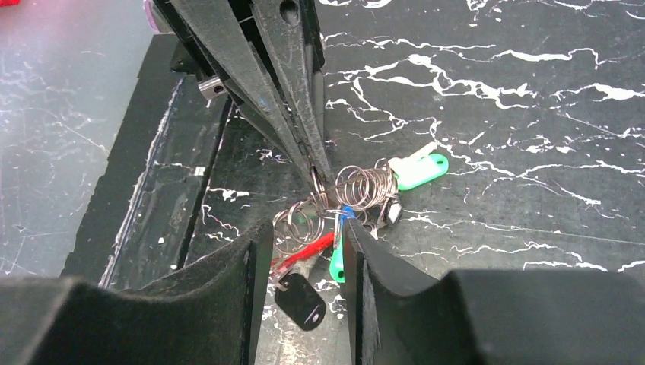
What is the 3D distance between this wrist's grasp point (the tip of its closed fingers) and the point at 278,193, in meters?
0.15

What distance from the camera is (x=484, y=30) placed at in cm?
31.5

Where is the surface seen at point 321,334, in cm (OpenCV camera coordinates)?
(-0.1, 11.4, 25.2)

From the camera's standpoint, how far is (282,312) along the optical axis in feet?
0.86

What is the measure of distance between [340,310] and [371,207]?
0.273 feet

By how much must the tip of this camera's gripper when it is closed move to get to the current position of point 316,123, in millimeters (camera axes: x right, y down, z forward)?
(5, -46, 4)

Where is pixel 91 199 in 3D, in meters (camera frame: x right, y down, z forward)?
(-0.239, 0.014, 0.337)

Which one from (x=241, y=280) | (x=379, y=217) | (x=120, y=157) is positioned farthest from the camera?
(x=120, y=157)

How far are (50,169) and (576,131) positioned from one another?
52.0 cm

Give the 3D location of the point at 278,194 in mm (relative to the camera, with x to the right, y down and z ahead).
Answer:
(-41, 8, 299)

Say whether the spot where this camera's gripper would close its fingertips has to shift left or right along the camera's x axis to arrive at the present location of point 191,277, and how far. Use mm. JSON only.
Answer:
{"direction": "left", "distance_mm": 24}

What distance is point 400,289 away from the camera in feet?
0.22

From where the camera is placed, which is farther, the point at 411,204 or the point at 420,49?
the point at 420,49

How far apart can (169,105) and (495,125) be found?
1.076 ft

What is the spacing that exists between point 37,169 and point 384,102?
388 mm

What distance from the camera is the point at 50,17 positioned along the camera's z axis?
464 mm

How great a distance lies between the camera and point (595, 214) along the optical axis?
9.57 inches

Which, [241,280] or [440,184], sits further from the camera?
[440,184]

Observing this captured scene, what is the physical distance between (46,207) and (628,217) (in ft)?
1.73

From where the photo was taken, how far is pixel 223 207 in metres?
0.30

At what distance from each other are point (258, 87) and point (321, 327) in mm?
189

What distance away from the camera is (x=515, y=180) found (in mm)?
262

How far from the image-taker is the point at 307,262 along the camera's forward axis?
270 mm

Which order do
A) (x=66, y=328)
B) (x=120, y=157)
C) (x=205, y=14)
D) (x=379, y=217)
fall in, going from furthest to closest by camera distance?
(x=120, y=157)
(x=379, y=217)
(x=205, y=14)
(x=66, y=328)

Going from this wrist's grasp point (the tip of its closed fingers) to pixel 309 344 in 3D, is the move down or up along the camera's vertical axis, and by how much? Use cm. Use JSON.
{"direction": "down", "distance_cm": 10.4}

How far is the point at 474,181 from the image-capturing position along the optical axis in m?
0.27

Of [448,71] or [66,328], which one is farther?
[448,71]
